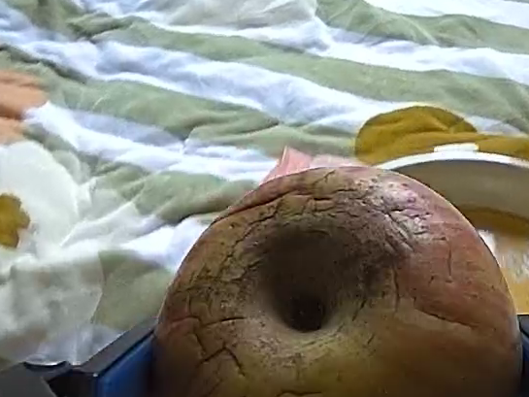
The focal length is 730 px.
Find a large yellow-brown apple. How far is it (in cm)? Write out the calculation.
Location: (339, 334)
Endpoints: (155, 353), (519, 343)
Span in the image = sqrt((519 - 155)^2 + (353 - 343)^2) = 364 px
Actual span: about 6.2 cm
Distance from the camera = focal length * actual span / span in the image = 730 * 6.2 / 364 = 12.4 cm
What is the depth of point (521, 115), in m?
0.834
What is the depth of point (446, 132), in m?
0.797
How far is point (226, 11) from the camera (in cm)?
98.1
